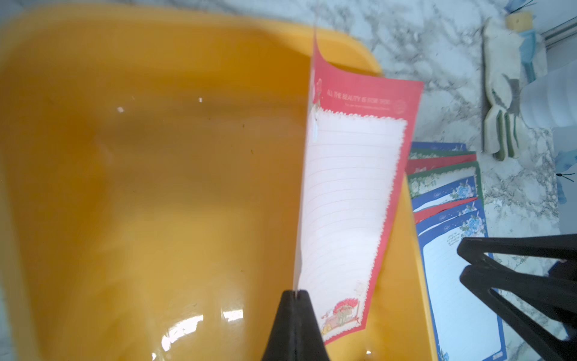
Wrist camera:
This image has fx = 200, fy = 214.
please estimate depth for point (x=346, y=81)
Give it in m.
That's 0.123 meters.

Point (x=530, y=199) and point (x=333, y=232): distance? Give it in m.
Best guess: 0.585 meters.

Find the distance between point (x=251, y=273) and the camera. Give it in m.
Roughly 0.186 meters from the viewpoint.

